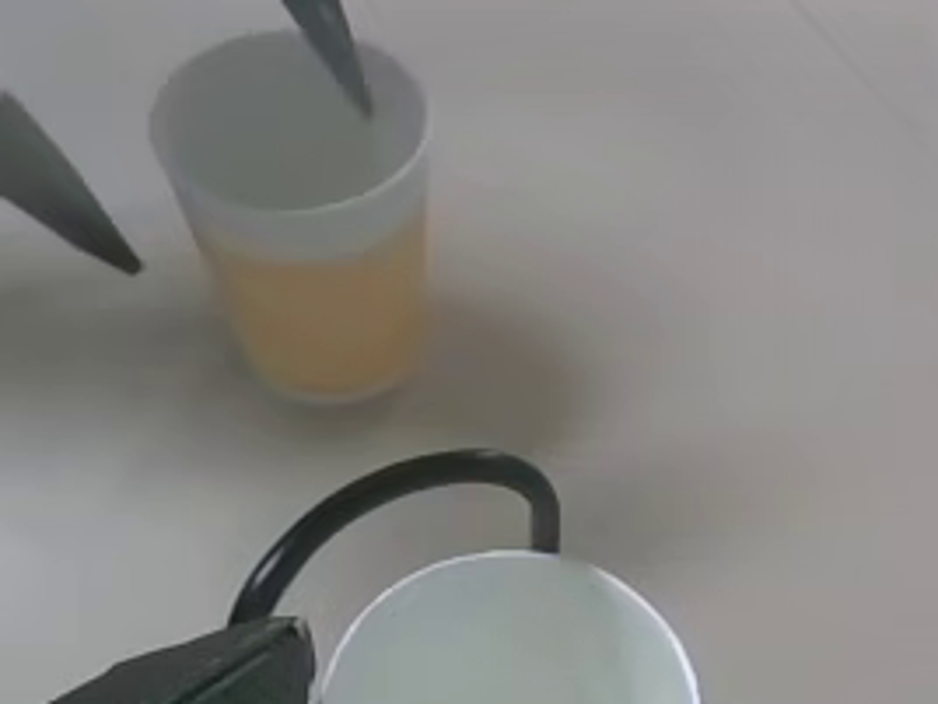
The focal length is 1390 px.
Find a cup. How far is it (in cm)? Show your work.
Location: (327, 260)
Edge pixels: (187, 217), (425, 217)
Span in the image = 425 - 187 = 238 px
Real span: about 5.9 cm
Distance = focal length * real span / span in the image = 1390 * 5.9 / 238 = 34.5 cm
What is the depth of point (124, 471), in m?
0.383
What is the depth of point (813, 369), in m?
0.421
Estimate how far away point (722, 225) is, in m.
0.453
